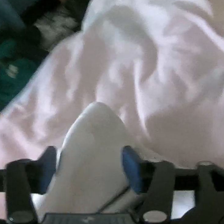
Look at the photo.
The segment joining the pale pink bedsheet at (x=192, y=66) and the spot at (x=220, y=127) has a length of 8 cm.
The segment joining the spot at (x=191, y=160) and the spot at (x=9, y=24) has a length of 141 cm.
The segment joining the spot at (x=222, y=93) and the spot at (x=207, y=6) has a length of 14 cm.
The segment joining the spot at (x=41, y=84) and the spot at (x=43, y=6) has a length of 132 cm.
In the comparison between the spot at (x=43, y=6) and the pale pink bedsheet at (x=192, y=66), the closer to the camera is the pale pink bedsheet at (x=192, y=66).
